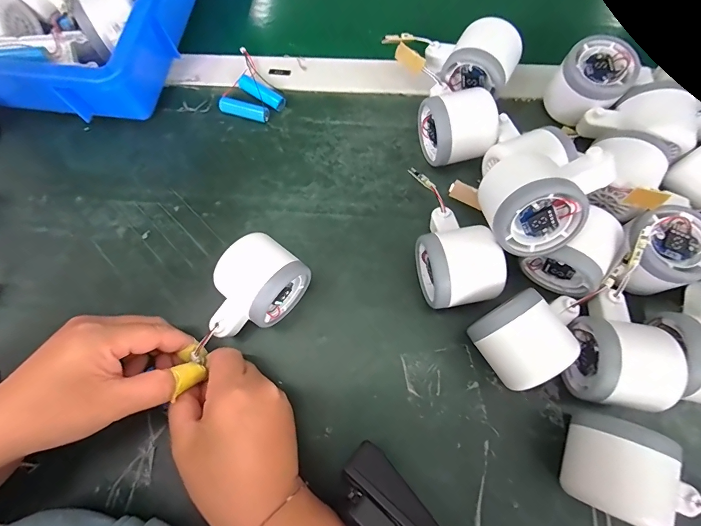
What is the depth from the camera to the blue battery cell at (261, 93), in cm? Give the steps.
Edges: (239, 78), (284, 106)
True span parallel to the image plane ≈ 5.4 cm
Apparent span = √((284 − 239)² + (106 − 78)²) = 53 px
Focal length ≈ 360 px
Distance from the camera = focal length × true span / apparent span = 360 × 5.4 / 53 = 36.7 cm
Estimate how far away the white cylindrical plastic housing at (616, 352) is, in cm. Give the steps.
Edges: (561, 375), (688, 374)
True span parallel to the image plane ≈ 9.2 cm
Apparent span = √((688 − 561)² + (375 − 374)²) = 127 px
Distance from the camera = focal length × true span / apparent span = 360 × 9.2 / 127 = 26.1 cm
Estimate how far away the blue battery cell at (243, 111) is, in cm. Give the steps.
Edges: (218, 102), (269, 116)
True span parallel to the image plane ≈ 5.4 cm
Apparent span = √((269 − 218)² + (116 − 102)²) = 53 px
Distance from the camera = focal length × true span / apparent span = 360 × 5.4 / 53 = 36.7 cm
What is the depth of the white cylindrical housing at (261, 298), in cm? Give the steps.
Edges: (282, 246), (200, 349)
True span parallel to the image plane ≈ 10.1 cm
Apparent span = √((282 − 200)² + (349 − 246)²) = 132 px
Distance from the camera = focal length × true span / apparent span = 360 × 10.1 / 132 = 27.5 cm
